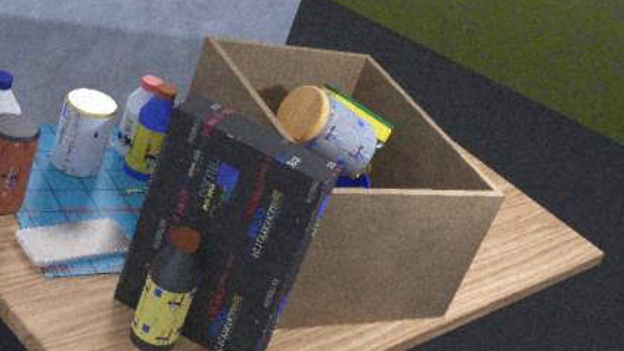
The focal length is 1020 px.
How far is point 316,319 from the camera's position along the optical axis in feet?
4.508

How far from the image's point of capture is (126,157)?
1546 mm

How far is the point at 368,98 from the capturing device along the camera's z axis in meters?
1.662

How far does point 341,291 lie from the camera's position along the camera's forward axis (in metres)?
1.363

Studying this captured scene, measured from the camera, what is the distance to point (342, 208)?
126.9cm

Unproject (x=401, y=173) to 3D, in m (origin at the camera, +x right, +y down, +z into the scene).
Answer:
(0.140, -0.003, 1.582)

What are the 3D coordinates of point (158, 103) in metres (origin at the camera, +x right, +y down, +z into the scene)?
(-0.222, -0.104, 1.491)

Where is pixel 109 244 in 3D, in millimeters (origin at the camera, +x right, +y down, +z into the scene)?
(-268, 91, 1368)

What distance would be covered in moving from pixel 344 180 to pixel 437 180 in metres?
0.146

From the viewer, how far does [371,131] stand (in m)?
1.456

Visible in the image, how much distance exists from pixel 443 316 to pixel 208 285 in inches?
16.74

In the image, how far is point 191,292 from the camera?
1.202 metres

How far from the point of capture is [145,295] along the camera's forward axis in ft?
3.959

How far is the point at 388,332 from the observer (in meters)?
1.429
